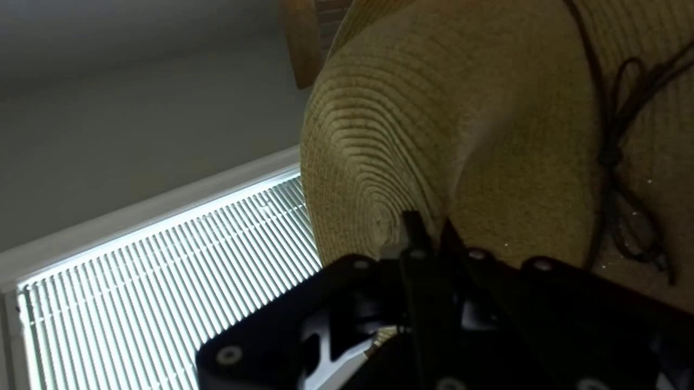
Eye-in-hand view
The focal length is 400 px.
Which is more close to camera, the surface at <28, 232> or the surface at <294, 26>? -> the surface at <28, 232>
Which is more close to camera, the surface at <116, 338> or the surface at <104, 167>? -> the surface at <116, 338>
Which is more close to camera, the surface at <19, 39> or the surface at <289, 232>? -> the surface at <289, 232>
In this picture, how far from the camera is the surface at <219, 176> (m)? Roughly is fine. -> 1.4 meters
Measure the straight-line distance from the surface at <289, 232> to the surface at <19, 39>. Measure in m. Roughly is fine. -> 1.4 meters
